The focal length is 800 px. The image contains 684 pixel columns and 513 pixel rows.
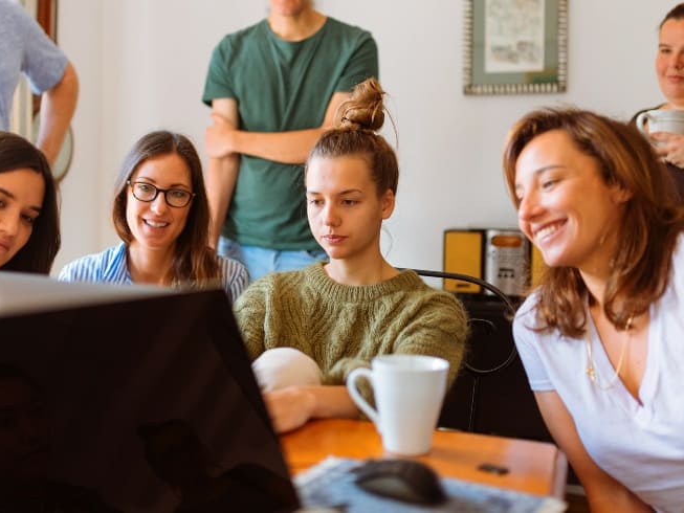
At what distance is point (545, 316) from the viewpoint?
1.32 m

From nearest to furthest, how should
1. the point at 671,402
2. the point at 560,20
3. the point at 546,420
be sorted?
the point at 671,402 < the point at 546,420 < the point at 560,20

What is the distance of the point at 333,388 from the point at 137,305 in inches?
18.1

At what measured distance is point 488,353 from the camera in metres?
2.70

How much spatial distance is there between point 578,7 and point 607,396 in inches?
85.1

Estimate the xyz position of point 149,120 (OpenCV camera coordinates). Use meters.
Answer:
(-0.85, -0.60, 3.51)

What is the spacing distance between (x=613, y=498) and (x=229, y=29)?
265cm

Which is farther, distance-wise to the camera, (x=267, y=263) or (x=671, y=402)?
(x=267, y=263)

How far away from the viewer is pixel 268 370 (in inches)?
43.5

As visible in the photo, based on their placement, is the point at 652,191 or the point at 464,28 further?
the point at 464,28

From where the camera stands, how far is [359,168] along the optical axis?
1628 millimetres

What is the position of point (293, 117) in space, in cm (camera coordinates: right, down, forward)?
(-15, -42, 242)

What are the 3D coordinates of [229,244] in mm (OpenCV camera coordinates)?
(-353, -38, 2524)

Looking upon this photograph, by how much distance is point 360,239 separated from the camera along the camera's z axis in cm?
157

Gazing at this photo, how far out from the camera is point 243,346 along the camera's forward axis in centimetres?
75

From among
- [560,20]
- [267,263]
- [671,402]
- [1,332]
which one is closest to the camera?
[1,332]

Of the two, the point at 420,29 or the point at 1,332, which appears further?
the point at 420,29

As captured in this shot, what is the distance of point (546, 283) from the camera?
1356mm

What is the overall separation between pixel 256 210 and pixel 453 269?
0.82 m

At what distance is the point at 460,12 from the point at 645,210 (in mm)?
2039

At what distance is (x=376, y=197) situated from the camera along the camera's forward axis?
1651 millimetres

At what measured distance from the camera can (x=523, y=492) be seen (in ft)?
2.58

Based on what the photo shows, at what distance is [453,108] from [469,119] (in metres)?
0.08
